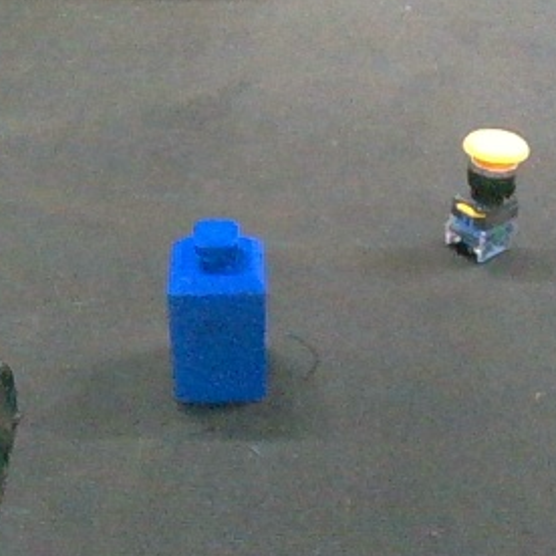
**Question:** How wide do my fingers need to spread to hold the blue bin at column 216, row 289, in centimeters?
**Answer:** 4.6 cm

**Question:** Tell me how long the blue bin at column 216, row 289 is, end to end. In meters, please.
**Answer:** 0.095 m

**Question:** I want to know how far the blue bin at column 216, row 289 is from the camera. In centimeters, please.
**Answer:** 38.1 cm

